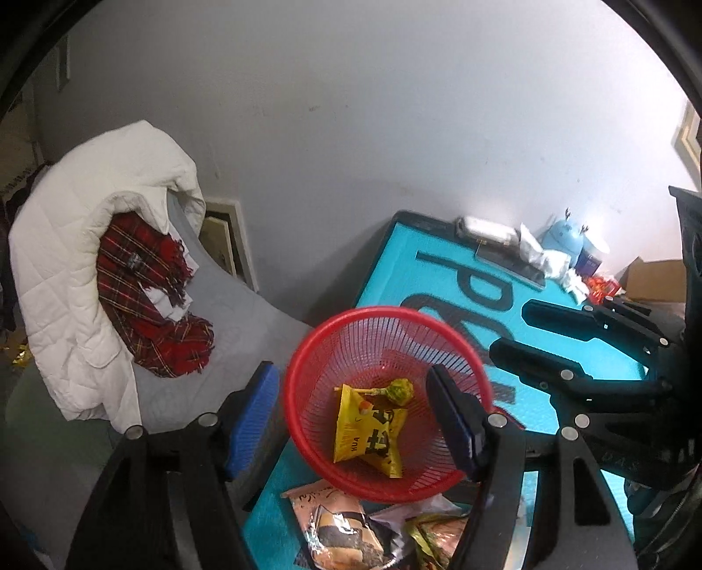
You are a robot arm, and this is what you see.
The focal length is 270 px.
(1) What's the depth to the green sweet near (398, 391)? Reply in plain English.
Solution: Around 23.9 cm.
(2) Give me the difference in range between pixel (193, 333) and the yellow packet near (367, 432), the first being farther. Reply in plain English.
Solution: Just about 36.7 cm.
(3) Between the red basket near (307, 351) and pixel (460, 215), how much farther out is the latter? Reply in plain English.
Solution: Looks like 29.1 cm.
(4) What distance is pixel (331, 311) from the camera at? Reply in plain English.
Solution: It's about 88.7 cm away.
(5) Of the two, pixel (474, 141) and pixel (486, 210), which one is farther back? Reply in plain English.
Solution: The farther one is pixel (486, 210).
(6) Find the real distance, not the image one, between the green sweet near (398, 391) and the red basket near (307, 351). Reply in plain English.
Solution: It's about 9.4 cm.
(7) Estimate the distance between the camera and pixel (401, 434). Reply in plain English.
Solution: 22.4 cm, roughly.
